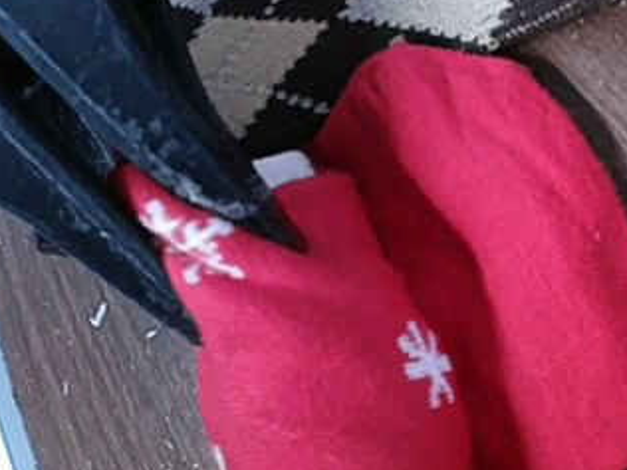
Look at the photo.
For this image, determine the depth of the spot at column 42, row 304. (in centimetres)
19.1 centimetres
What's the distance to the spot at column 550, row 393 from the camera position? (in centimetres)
9.0 centimetres
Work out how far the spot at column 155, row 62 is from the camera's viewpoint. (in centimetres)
8.7 centimetres
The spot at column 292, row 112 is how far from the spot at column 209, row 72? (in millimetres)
25 millimetres
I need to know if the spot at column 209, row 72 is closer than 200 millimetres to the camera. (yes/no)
yes
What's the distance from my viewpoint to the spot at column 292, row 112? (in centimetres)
13.2 centimetres
